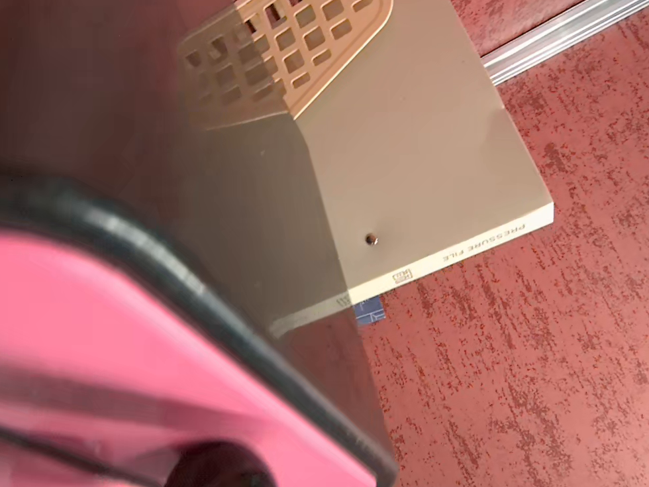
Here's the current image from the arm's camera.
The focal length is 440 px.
For this image, determine the depth of the spot at x=97, y=421. Use inches. Digits only. 3.5
Which is nearer in depth, the spot at x=485, y=175 or the spot at x=536, y=99? spot at x=485, y=175
Less than 15 inches from the camera: is that where the spot at x=457, y=287 is? no
I want to know how far the spot at x=125, y=171 is from the camera. Use inches. Digits only. 2.5
Of the spot at x=106, y=368 and the spot at x=583, y=299, which lies nearer to the camera? spot at x=106, y=368
Using depth, how far is the spot at x=583, y=299 from the spot at x=457, y=287? Use inches. Digits only. 6.0
Measure how far the spot at x=485, y=175 and the spot at x=125, y=171 are from each other. Use inches. Digits only. 11.4
